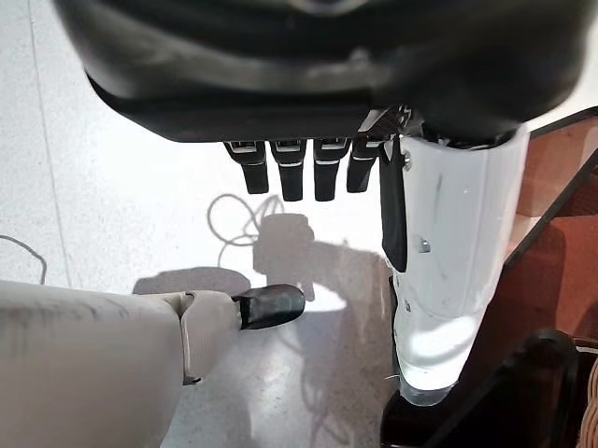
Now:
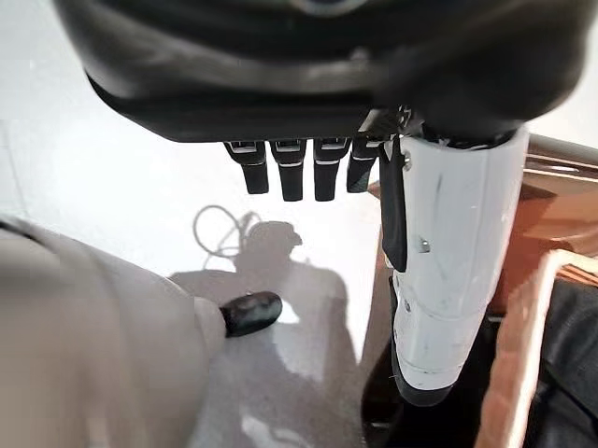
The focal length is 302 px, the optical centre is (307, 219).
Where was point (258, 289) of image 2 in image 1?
[274, 282]
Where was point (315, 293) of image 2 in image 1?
[336, 290]
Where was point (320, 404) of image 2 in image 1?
[338, 411]
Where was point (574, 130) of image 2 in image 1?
out of view
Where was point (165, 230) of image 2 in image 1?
[180, 215]
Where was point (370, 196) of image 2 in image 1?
hidden
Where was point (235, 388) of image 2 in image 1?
[247, 388]
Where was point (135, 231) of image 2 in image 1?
[148, 215]
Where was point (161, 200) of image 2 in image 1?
[176, 183]
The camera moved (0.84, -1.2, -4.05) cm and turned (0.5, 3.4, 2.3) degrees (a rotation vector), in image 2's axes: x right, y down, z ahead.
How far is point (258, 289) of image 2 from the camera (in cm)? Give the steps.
In image 1: (274, 282)
Lens distortion: small
Corrected for the turn = (274, 282) rotated by (-0.5, -3.4, -2.3) degrees = (258, 287)
Parallax in y = 287 - 289 = -2 px, too small to triangulate
Depth by eye: about 50.5 cm
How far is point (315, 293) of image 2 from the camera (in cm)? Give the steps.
In image 1: (336, 290)
Lens distortion: small
Corrected for the turn = (336, 290) rotated by (-0.5, -3.4, -2.3) degrees = (321, 292)
Parallax in x = 321 - 315 = 6 px, too small to triangulate
Depth by eye: about 52.3 cm
